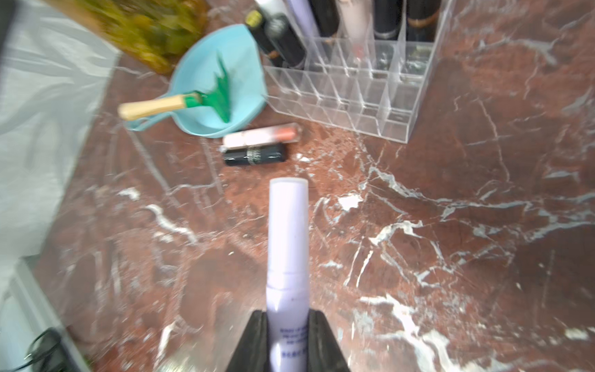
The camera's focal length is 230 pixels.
* **the red-brown marble table at [463, 247] camera distance:** 18.1 cm
* **the lilac cylindrical lipstick at [288, 229] z distance from camera:** 8.9 cm
* **dist the lilac cylindrical lipstick at [288, 229] to the red-brown marble table at [463, 247]:** 16.0 cm
* **viewer distance to the surface at [57, 260]:** 41.1 cm
* **camera range to the surface at [192, 67]:** 33.4 cm
* **dist the surface at [469, 346] to the surface at [192, 67]:** 41.8 cm
